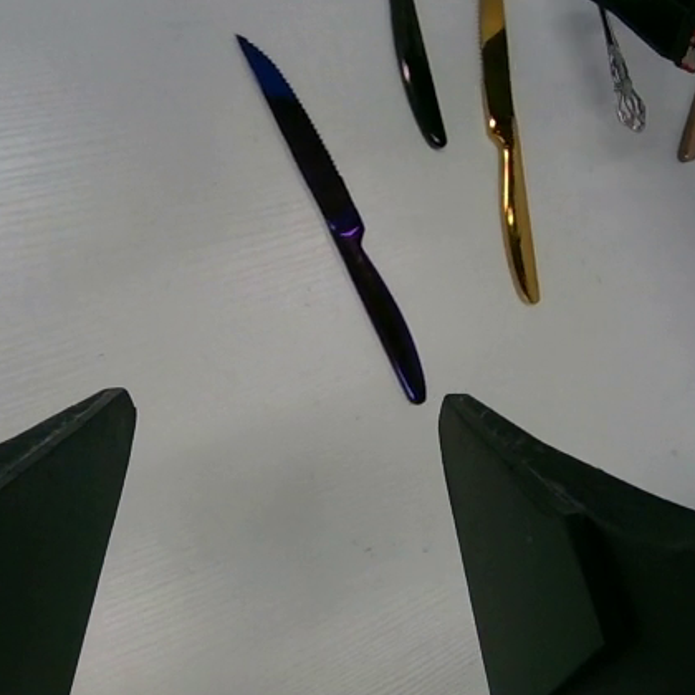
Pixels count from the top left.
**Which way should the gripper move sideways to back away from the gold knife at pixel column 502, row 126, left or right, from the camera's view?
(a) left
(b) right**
a

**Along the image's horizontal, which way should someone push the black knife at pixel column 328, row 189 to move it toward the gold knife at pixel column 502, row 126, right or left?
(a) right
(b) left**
a

